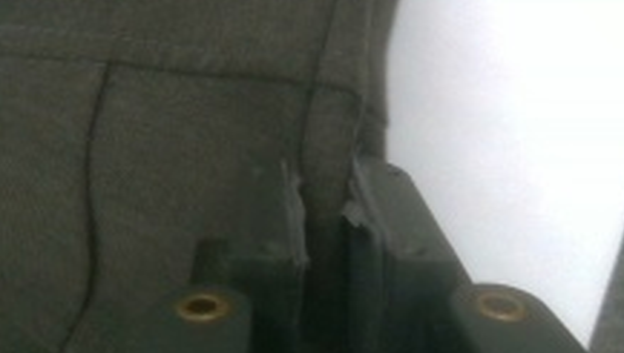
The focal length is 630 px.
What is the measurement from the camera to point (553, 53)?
0.736ft

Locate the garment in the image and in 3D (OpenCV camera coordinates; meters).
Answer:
(10, 107), at (-0.091, -0.021, 0.181)

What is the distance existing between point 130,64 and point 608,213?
16.1cm

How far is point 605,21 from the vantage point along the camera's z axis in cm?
22.6

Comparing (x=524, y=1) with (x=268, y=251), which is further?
(x=524, y=1)

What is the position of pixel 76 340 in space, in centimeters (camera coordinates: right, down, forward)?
(-6.4, 4.4, 16.4)

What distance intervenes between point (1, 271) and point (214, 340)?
133 mm

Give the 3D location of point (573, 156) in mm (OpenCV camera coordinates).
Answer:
(88, -7, 218)

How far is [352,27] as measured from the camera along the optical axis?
6.26 inches

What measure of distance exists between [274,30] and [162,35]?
0.112ft

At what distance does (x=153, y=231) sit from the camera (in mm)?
165

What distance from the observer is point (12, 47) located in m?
0.18

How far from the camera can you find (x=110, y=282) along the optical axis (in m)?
0.17

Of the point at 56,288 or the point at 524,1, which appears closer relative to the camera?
the point at 56,288

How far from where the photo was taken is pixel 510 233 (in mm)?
213

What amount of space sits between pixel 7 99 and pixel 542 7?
0.18 metres

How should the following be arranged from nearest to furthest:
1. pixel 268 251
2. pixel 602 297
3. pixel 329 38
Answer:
pixel 268 251, pixel 329 38, pixel 602 297

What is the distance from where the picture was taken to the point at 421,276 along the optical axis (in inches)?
3.12
